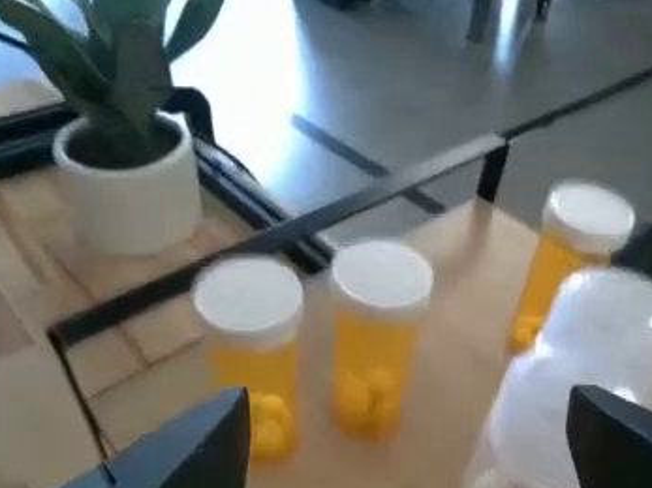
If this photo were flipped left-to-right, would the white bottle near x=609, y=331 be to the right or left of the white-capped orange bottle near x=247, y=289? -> left
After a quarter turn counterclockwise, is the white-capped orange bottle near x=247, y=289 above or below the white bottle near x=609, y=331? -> below
